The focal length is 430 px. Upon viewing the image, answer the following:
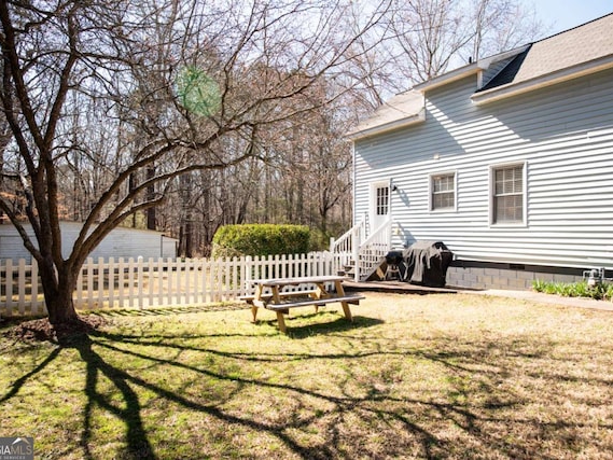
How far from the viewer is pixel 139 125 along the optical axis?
564cm

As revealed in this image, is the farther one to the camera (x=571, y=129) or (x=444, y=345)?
(x=571, y=129)

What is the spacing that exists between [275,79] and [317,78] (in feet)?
2.21

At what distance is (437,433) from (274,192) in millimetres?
25711

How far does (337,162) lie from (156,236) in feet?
33.6

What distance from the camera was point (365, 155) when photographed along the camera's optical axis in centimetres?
1391

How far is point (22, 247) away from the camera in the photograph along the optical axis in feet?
57.2

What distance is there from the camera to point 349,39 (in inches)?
200

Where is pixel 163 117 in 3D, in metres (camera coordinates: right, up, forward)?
(-2.01, 1.58, 6.00)

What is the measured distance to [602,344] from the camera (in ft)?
16.3

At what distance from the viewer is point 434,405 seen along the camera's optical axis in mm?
3382

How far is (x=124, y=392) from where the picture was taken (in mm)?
3694

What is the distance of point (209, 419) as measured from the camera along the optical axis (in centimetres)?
317

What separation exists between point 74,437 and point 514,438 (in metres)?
2.97

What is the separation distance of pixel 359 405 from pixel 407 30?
13.6 feet

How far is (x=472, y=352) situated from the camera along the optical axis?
4.78 meters

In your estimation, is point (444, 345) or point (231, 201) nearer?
point (444, 345)

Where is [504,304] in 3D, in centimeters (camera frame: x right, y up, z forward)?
(362, -136, 775)

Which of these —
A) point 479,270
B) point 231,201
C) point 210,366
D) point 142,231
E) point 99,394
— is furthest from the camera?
point 231,201

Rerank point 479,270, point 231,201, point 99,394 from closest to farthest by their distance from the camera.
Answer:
point 99,394, point 479,270, point 231,201

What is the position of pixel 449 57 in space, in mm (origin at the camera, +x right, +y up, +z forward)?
(7003, 8423, 20767)

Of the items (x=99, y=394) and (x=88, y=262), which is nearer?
(x=99, y=394)

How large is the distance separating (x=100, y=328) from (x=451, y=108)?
31.1 ft
